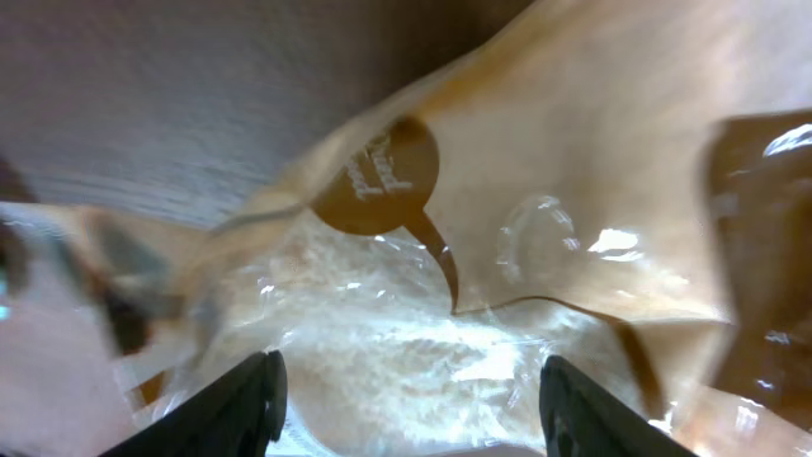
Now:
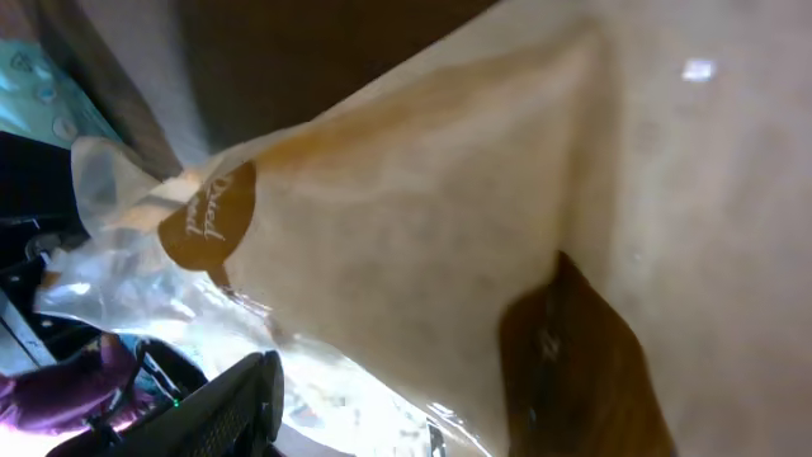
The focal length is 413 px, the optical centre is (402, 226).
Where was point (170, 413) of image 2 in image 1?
on the gripper
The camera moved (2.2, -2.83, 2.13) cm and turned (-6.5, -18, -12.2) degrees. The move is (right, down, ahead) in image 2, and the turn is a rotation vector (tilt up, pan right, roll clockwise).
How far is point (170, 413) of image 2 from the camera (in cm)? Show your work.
Same point in image 1: it moves with the camera, so can't triangulate
Depth: about 6.5 cm
